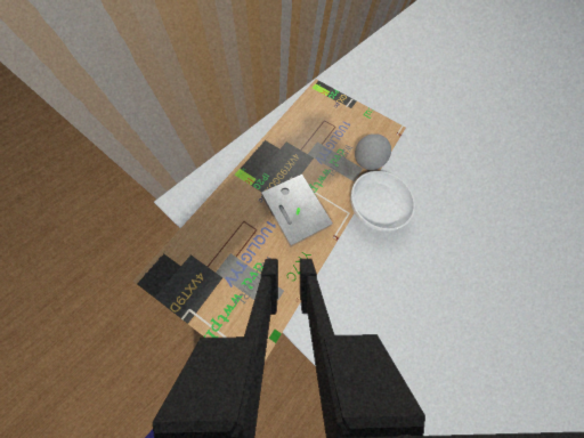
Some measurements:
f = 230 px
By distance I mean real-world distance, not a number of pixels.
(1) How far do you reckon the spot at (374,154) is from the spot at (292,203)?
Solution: Approx. 18.1 centimeters
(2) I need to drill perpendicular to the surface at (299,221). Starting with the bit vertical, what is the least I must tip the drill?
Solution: Approx. 0°
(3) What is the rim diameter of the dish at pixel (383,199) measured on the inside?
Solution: Approx. 11.8 centimeters
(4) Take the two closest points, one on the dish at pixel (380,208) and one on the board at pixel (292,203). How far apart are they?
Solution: Approx. 4.8 centimeters
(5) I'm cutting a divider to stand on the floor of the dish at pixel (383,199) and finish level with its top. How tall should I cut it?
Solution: Approx. 2.5 centimeters
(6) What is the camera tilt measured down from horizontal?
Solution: Approx. 69°
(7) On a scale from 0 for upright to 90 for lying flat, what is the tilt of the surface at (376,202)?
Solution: Approx. 90°
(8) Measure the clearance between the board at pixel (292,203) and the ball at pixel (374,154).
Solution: Approx. 11.3 centimeters
